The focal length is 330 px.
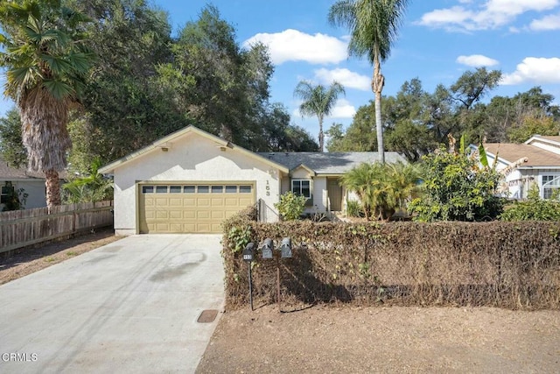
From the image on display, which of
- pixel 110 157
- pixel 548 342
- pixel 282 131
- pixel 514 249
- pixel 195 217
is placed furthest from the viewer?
pixel 282 131

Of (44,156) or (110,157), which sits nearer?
(44,156)

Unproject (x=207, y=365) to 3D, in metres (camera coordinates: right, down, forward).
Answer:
(-0.85, 2.09, 3.84)

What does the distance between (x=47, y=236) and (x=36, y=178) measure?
42.5 feet

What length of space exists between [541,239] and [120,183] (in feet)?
43.7

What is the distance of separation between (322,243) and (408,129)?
29.7 metres

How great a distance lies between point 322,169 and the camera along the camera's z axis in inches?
743

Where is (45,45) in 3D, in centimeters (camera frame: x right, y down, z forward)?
(-768, -464, 1071)

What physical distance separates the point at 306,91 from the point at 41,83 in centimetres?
2386

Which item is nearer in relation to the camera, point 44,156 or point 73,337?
point 73,337

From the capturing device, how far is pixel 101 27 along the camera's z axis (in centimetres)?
1897

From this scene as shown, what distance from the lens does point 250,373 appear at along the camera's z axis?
3.65m

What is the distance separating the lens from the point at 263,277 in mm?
5320

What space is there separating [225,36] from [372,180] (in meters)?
13.9

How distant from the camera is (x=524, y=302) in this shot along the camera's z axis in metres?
5.12

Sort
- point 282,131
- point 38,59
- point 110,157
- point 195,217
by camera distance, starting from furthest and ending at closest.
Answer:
point 282,131 > point 110,157 > point 195,217 > point 38,59

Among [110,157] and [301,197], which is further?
[110,157]

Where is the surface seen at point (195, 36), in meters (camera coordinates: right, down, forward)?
(-5.36, -9.55, 20.78)

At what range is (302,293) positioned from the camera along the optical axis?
17.5 ft

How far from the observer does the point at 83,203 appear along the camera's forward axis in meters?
13.1

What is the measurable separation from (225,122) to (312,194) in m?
7.97

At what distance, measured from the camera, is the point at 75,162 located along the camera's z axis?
696 inches

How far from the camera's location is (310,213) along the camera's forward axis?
18.1m
